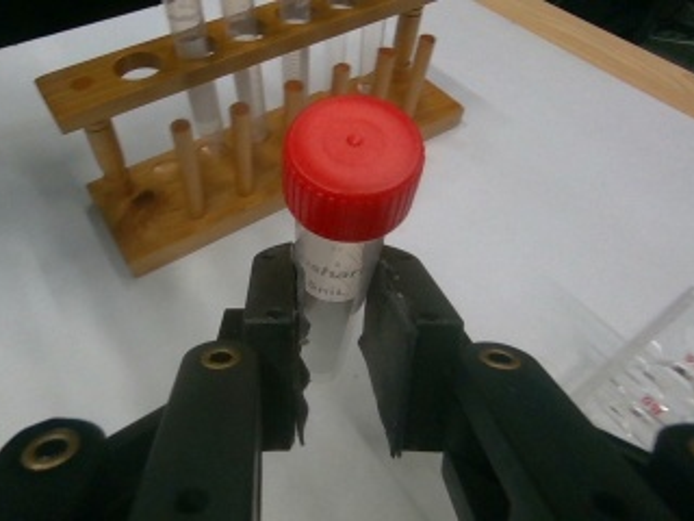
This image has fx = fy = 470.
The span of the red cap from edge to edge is 15 mm.
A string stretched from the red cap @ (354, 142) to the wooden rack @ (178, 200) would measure 223 mm.
